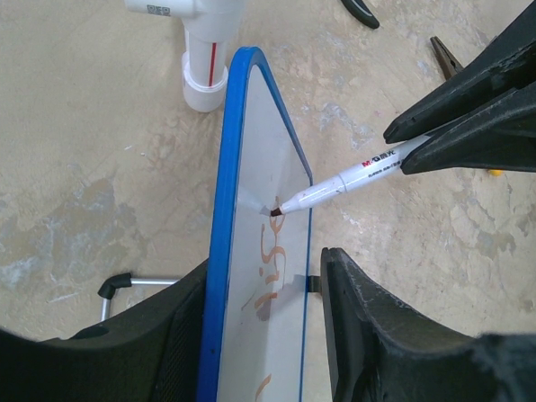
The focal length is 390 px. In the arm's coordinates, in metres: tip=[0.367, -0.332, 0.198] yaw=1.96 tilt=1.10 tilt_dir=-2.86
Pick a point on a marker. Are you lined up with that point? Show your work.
Marker: at (349, 176)
Going straight down, the gripper lands at: (275, 258)
Offset right in the picture ≈ 0.029 m
Offset up in the picture ≈ 0.034 m
Picture right, in the arm's axes = (cos(yaw), sin(yaw)) = (cos(1.96), sin(1.96)) = (-0.379, 0.925)
Picture up, in the arm's axes = (-sin(yaw), cos(yaw)) = (-0.925, -0.379)
Move = offset right × picture right + offset up × picture up = 0.029 × (-0.379, 0.925) + 0.034 × (-0.925, -0.379) = (-0.042, 0.014) m
Target = tip + move = (0.367, -0.332) + (-0.042, 0.014) = (0.325, -0.318) m
Distance to move = √((-0.042)² + 0.014²) = 0.044 m
Lined up (within 0.02 m)? 0.044 ≥ 0.02, so no
